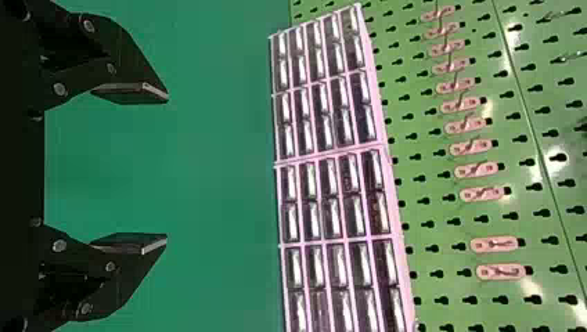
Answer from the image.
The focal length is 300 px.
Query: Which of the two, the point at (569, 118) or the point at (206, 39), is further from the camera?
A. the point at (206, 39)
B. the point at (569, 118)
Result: B. the point at (569, 118)
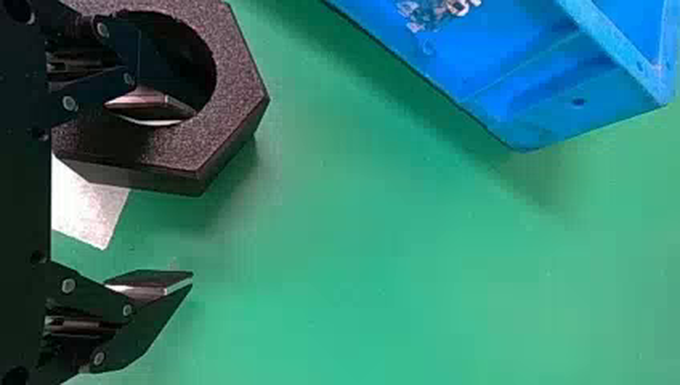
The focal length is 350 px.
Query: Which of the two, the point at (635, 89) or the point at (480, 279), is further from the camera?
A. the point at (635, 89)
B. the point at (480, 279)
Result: B. the point at (480, 279)
